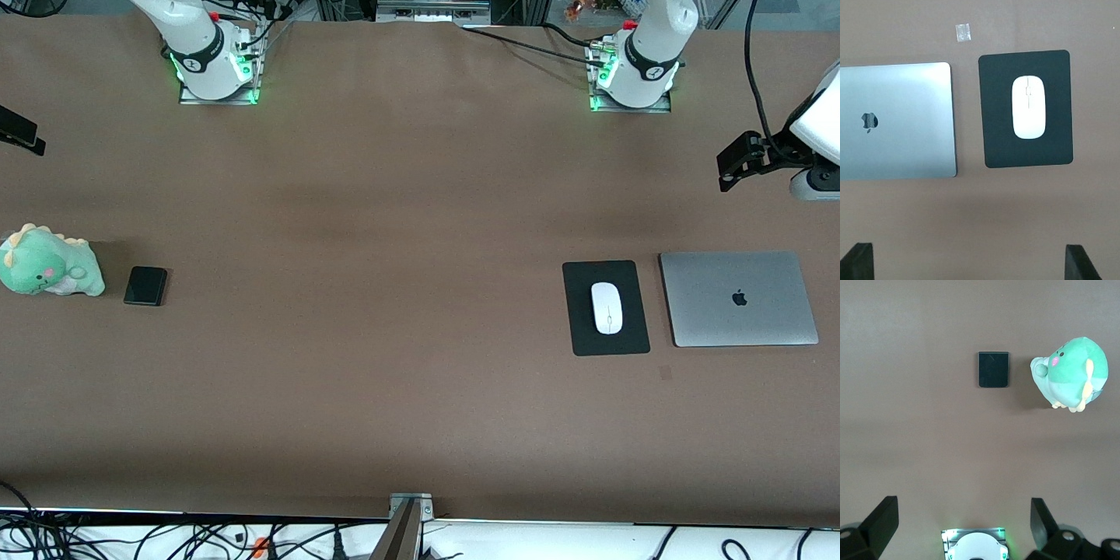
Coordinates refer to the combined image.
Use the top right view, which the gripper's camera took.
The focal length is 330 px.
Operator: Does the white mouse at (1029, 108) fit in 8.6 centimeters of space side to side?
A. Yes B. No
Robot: A. Yes
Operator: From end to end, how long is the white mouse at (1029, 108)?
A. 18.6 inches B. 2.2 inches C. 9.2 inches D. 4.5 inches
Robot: D. 4.5 inches
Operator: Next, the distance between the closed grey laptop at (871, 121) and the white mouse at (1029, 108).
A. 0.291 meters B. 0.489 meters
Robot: A. 0.291 meters
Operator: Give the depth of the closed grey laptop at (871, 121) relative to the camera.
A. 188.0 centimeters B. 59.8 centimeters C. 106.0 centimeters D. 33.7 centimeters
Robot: B. 59.8 centimeters
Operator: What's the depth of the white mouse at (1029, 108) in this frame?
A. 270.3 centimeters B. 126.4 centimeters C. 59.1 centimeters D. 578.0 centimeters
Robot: C. 59.1 centimeters
